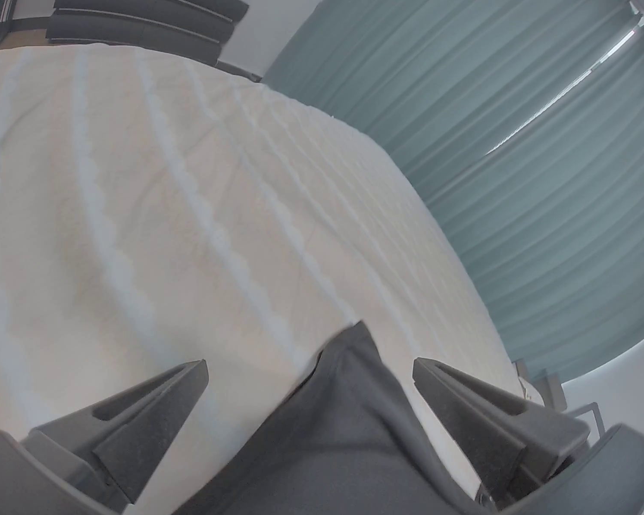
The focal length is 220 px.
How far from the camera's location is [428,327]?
333 millimetres

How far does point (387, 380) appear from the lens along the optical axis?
0.185 meters

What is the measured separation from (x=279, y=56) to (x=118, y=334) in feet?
7.315

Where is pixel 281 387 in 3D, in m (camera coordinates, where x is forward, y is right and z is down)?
(0.133, -0.026, 0.085)

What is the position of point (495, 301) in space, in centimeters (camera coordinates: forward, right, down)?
(119.8, 109.2, 27.1)

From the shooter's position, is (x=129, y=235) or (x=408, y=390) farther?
(x=408, y=390)

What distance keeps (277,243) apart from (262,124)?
21.8cm

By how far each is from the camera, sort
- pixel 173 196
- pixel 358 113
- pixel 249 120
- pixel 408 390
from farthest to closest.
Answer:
pixel 358 113
pixel 249 120
pixel 408 390
pixel 173 196

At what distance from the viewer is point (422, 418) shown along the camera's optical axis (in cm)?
21.2

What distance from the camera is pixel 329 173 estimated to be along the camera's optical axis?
368mm

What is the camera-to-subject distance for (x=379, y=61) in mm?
1147

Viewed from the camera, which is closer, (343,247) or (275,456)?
(275,456)

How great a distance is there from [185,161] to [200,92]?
0.147 metres

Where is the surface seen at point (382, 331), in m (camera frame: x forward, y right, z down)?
(0.242, 0.068, 0.082)

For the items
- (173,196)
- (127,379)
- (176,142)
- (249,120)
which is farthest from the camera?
(249,120)

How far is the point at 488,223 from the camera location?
44.21 inches

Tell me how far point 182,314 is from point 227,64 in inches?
83.55

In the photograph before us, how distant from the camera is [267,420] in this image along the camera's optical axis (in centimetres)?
11.4

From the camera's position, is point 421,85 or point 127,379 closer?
point 127,379

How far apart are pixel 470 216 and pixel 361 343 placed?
1.317 m

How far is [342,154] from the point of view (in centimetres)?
48.7

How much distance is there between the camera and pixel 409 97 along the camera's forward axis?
1146 mm

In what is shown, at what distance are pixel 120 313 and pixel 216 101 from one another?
288 mm
